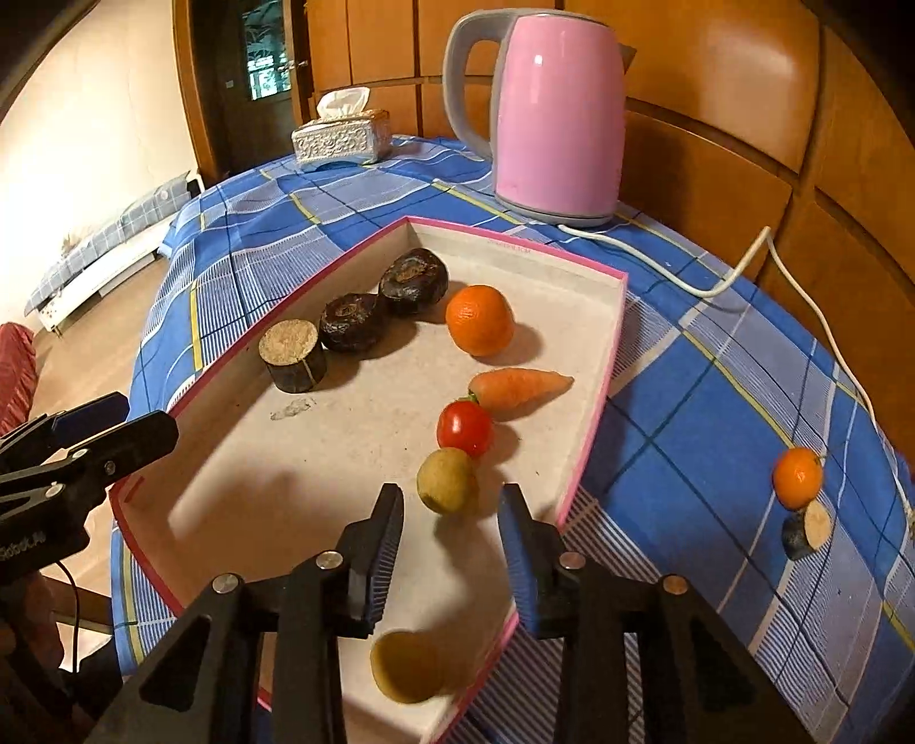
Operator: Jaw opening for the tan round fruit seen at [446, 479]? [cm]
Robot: 2.3 centimeters
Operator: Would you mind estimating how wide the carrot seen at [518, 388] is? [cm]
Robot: 1.9 centimeters
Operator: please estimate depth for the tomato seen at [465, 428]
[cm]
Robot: 14.3 centimeters
